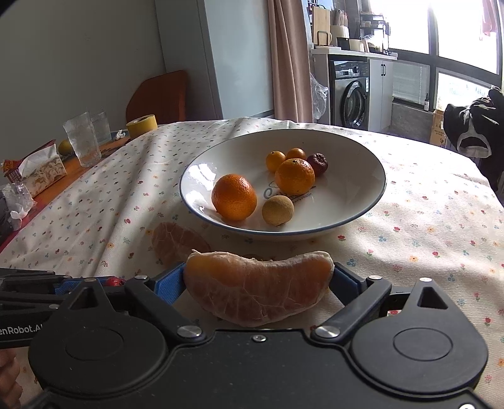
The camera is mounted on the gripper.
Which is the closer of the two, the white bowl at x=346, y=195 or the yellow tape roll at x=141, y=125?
The white bowl.
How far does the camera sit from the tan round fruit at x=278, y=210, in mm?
195 mm.
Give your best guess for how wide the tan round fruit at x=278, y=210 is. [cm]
2.8 cm.
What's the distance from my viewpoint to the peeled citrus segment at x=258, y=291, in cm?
10.9 cm.
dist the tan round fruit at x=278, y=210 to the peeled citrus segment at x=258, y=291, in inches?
3.8 in.
